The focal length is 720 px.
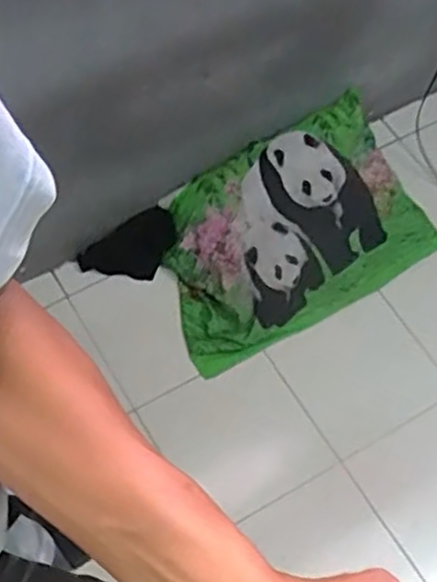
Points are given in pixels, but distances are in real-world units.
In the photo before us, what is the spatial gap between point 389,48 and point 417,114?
0.524 feet

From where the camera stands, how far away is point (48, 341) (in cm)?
38.0

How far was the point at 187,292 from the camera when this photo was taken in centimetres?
149.6

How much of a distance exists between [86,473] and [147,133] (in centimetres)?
98.8

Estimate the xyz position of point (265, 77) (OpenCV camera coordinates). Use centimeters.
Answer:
(9.3, -41.9, 151.6)

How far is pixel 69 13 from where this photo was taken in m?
1.02

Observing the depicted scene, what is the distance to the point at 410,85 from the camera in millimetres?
1729

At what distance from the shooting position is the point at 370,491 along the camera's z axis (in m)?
1.33

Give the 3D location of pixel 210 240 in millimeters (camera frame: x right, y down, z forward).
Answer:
(-17, -95, 1462)

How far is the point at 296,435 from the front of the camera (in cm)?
140.1

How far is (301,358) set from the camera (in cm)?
145.8

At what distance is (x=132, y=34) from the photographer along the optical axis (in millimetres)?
1053

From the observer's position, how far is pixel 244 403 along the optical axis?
1.44 meters

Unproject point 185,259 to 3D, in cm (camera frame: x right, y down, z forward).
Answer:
(-6.8, -5.8, 149.9)
